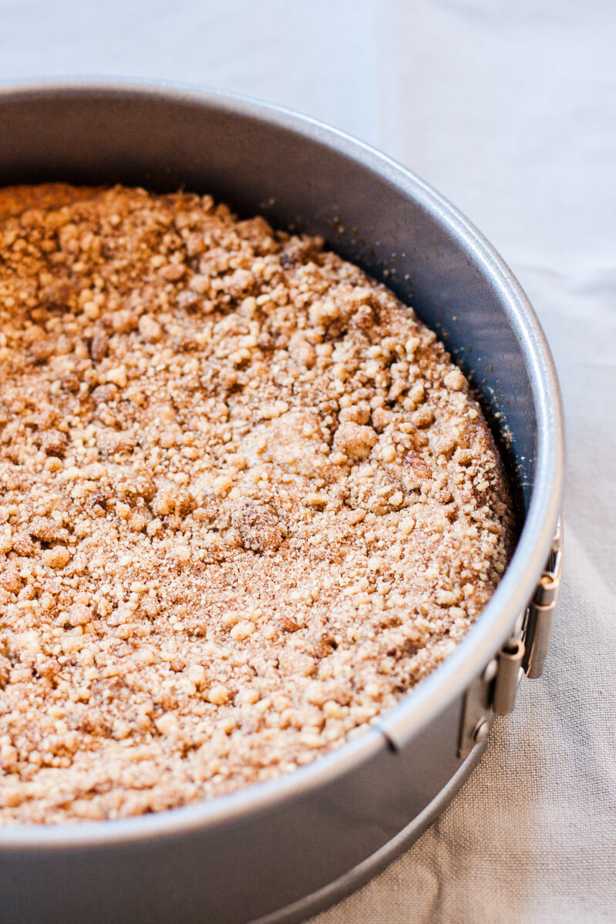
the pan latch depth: 270 mm.
